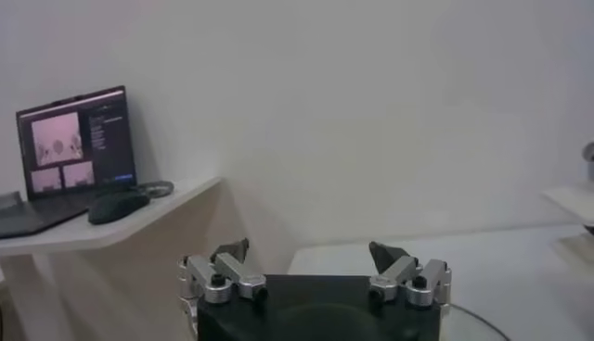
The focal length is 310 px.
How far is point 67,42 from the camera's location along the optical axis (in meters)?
0.79

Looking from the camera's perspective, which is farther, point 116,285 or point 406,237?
point 116,285

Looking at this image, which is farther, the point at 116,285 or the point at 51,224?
the point at 116,285

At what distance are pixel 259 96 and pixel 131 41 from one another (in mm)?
361

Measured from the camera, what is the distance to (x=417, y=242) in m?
0.64

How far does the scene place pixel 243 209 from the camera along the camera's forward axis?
769mm

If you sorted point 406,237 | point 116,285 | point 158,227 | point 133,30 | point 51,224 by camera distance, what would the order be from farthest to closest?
point 116,285 > point 158,227 > point 133,30 > point 406,237 > point 51,224

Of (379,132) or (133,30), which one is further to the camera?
(133,30)

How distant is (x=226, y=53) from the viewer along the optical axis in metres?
0.69

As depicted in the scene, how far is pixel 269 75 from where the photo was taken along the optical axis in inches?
26.85

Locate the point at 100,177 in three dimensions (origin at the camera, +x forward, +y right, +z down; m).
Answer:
(0.768, -0.502, 0.014)

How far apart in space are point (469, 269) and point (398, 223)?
182 mm

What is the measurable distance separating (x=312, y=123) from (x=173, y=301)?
668mm

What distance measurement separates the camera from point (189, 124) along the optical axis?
0.76 m

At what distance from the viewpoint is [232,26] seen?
679 mm

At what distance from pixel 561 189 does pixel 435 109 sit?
1.144 ft

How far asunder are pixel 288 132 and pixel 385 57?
10.20 inches

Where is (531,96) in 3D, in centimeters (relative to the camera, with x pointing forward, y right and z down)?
(57.1, 44.0, -14.2)

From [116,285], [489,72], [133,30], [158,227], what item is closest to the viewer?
[489,72]

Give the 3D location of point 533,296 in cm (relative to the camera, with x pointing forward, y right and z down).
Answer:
(43.1, 33.5, 17.7)

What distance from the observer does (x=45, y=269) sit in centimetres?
97.9

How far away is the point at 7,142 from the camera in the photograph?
905mm

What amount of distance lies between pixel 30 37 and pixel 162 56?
410 mm
